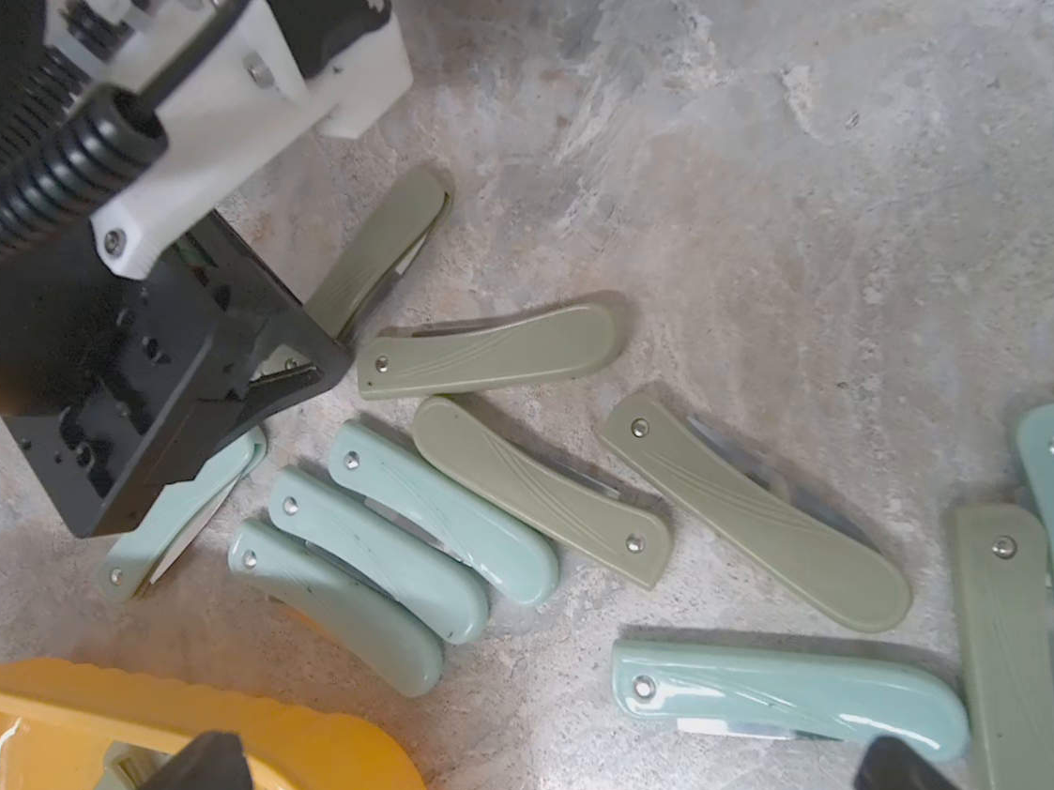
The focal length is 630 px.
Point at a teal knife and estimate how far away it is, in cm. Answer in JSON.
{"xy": [762, 693], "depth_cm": 18.5}
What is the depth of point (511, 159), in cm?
23.8
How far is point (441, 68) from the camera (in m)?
0.251
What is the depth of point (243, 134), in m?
0.141
